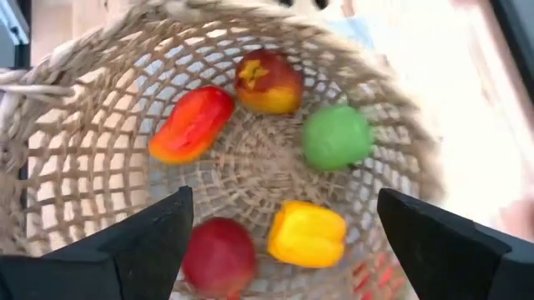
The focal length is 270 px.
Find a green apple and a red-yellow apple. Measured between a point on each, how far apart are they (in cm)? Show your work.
Green apple: pixel (335, 137), depth ≈ 29.3 cm
Red-yellow apple: pixel (269, 81), depth ≈ 29.2 cm
Gap across the image ≈ 9.4 cm
Depth gap = 29.3 − 29.2 = 0.1 cm
Straight-line distance = √(gap across the image² + depth gap²) = √(9.4² + 0.1²) = 9.4 cm
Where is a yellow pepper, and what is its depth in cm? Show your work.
Position in the image: (308, 233)
Edges: (271, 226), (344, 243)
Apparent size = √((344 − 271)² + (243 − 226)²) = 75 px
Physical size ≈ 7.9 cm
Distance = focal length × physical size ÷ apparent size = 270 × 7.9 ÷ 75 = 28.4 cm
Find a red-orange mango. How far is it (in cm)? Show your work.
Position in the image: (191, 125)
Edges: (166, 162), (219, 88)
Apparent size = √((219 − 166)² + (162 − 88)²) = 91 px
Physical size ≈ 10.1 cm
Distance = focal length × physical size ÷ apparent size = 270 × 10.1 ÷ 91 = 30.0 cm
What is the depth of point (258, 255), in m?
0.331
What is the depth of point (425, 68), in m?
0.413
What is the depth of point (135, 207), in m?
0.321
